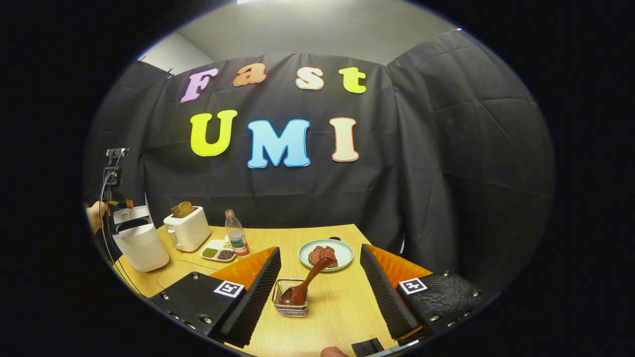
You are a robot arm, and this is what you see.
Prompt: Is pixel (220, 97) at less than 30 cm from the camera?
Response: no

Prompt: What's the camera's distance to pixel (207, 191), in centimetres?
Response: 80.8 cm

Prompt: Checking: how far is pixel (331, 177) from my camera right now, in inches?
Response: 36.3 in

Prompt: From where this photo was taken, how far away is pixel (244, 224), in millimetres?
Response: 879 mm

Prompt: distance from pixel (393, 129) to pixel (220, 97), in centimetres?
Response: 113.0 cm

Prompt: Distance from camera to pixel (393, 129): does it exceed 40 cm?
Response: yes

